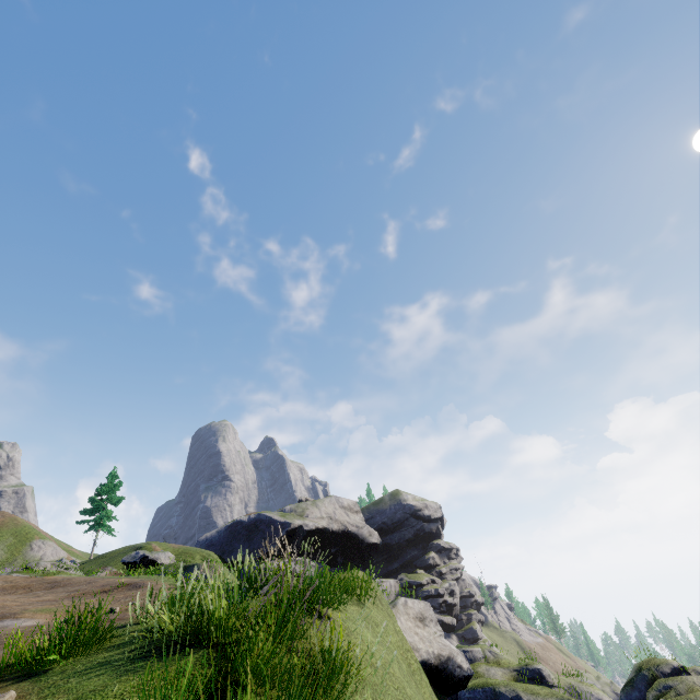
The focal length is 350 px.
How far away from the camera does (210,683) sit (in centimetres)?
386

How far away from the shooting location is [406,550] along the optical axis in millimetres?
62688

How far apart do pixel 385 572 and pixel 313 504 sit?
19395mm

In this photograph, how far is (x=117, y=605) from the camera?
37.1ft

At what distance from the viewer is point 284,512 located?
5450cm

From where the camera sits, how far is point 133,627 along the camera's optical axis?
20.4 feet

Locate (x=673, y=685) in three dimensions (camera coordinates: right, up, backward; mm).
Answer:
(15439, -16013, -16719)

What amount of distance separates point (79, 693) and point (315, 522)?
5222cm

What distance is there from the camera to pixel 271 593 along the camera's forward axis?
4.81 metres

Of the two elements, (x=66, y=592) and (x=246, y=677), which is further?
(x=66, y=592)

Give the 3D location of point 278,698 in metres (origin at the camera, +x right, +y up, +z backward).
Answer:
(-0.72, -3.49, -3.51)

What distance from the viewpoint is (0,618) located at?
9508mm

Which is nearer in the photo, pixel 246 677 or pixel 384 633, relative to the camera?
pixel 246 677

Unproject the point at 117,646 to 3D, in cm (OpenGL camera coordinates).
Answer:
(-336, -430, -507)

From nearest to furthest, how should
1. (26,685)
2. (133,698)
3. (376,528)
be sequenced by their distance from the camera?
(133,698)
(26,685)
(376,528)

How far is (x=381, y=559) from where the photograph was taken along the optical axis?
61.8m

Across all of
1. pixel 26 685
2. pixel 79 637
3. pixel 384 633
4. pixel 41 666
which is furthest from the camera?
pixel 384 633

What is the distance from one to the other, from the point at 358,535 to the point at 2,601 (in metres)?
48.8

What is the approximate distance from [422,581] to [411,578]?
1.70 meters

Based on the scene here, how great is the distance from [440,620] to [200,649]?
62.5 metres

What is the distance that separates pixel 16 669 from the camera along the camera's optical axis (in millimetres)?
4617

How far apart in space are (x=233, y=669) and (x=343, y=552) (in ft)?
191

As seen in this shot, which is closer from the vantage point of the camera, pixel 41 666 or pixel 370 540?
pixel 41 666
